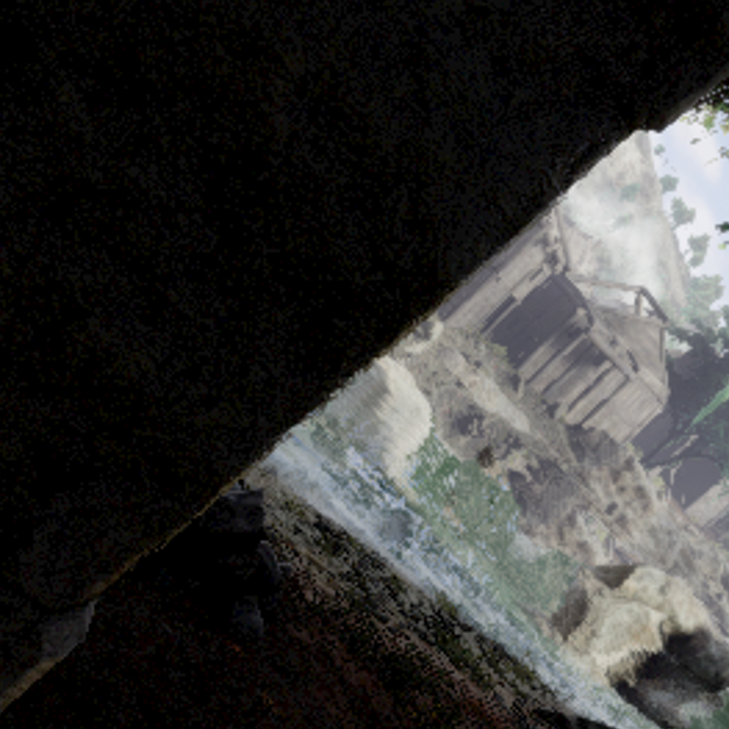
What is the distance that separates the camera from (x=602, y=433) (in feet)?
156

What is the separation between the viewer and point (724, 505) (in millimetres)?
64267

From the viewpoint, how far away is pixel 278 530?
9795mm

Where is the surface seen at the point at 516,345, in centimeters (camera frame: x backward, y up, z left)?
(-5097, 94, -902)

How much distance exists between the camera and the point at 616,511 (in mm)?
43984

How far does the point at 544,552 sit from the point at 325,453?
13.6 meters

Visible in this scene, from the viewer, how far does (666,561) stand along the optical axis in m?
46.3

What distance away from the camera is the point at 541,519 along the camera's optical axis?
117 feet

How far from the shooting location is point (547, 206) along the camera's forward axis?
1.90 m

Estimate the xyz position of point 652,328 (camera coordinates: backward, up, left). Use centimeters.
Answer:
(-5050, 196, -1701)

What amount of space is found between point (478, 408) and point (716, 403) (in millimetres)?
23443

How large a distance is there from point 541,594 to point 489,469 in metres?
4.19

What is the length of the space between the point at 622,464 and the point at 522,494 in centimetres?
1176

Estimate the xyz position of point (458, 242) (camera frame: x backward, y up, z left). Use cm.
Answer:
(-187, 25, -21)

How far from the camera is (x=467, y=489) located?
89.9 feet

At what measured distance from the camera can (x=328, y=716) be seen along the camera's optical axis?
5.99 m
